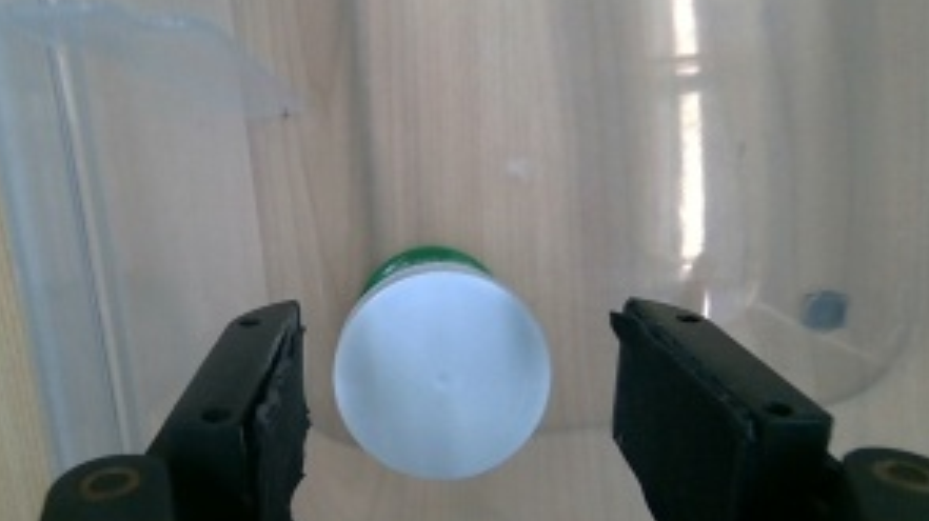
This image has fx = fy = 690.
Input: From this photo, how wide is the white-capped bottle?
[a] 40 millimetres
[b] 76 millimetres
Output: a
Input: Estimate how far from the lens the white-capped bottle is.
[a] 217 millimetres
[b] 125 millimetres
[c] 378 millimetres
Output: b
